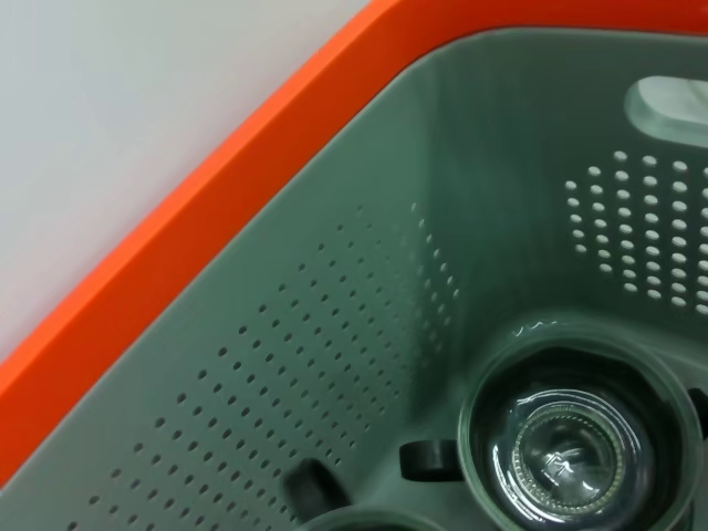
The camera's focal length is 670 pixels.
Is the spot at (326, 358) less than 140 mm out from the lens? Write 1 for yes and 0 for no. 0
What's the distance between the spot at (696, 143) and the spot at (420, 200)? [millimeters] Digits only. 95
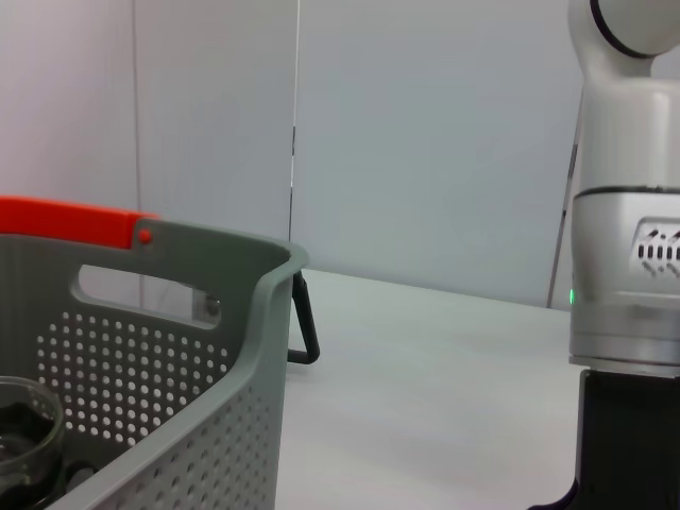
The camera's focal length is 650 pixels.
Is the spot at (133, 376) less than 1000 mm out from the lens? Write 1 for yes and 0 for no. 1
What's the distance between the spot at (112, 101) and the spot at (528, 15)? [millimeters] Digits only. 531
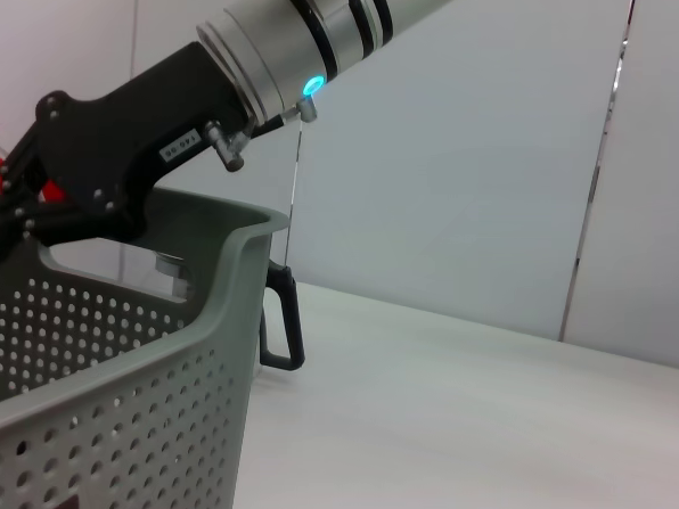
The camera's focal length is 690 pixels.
Is the spot at (455, 164) less than 2000 mm out from the lens? Write 1 for yes and 0 for no. 1
What's the distance between the spot at (383, 445) and the spot at (455, 164)? [millimeters] Digits only. 459
